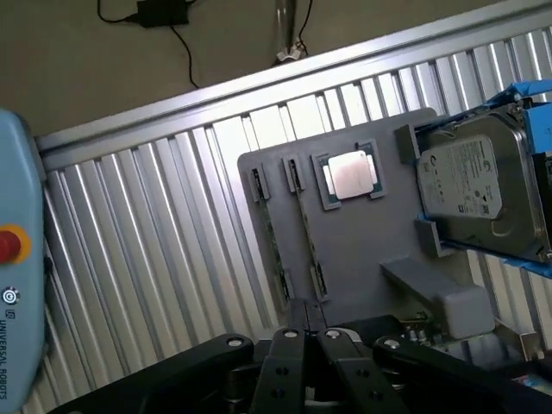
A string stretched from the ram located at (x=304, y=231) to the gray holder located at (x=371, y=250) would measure 7.2 cm.
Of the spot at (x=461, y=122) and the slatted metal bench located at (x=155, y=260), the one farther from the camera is the slatted metal bench located at (x=155, y=260).
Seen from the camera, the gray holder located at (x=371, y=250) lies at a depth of 34.7 cm.
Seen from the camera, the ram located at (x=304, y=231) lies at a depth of 34.6 cm.
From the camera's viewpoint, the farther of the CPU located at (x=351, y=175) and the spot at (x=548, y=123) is the CPU located at (x=351, y=175).
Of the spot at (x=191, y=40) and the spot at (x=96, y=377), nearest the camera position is the spot at (x=96, y=377).
